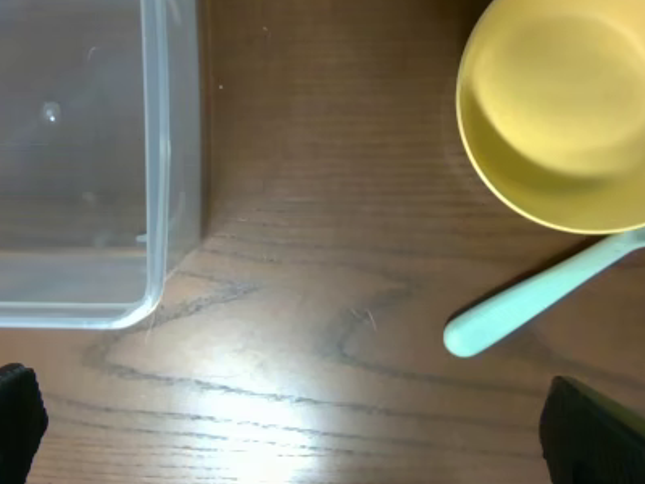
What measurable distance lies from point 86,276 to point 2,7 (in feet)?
0.518

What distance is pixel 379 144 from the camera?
0.277 metres

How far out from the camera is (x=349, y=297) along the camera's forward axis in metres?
0.289

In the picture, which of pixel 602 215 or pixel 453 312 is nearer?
pixel 602 215

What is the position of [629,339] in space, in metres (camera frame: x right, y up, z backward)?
(0.160, -0.051, -0.286)

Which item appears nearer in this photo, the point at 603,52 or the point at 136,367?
the point at 603,52

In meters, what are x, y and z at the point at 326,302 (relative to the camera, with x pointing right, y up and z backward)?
(0.002, -0.033, -0.290)

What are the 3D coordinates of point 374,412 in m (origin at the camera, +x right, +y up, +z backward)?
(0.029, -0.095, -0.298)

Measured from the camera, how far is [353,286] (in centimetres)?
28.8

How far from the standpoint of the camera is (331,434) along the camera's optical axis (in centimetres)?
30.1

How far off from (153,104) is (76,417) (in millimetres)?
218

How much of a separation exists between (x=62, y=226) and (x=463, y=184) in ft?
0.735

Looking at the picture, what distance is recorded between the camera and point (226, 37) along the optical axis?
10.69 inches

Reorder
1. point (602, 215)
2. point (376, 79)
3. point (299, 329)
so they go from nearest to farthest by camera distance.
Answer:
point (602, 215)
point (376, 79)
point (299, 329)

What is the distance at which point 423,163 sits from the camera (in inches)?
10.91

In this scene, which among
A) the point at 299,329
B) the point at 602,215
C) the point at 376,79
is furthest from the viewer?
the point at 299,329

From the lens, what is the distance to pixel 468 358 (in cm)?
29.1

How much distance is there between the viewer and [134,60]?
27.4cm

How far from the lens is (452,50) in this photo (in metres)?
0.268

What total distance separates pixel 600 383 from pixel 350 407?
0.133m

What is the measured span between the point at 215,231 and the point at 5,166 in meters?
0.128

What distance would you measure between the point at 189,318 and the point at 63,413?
10.1cm
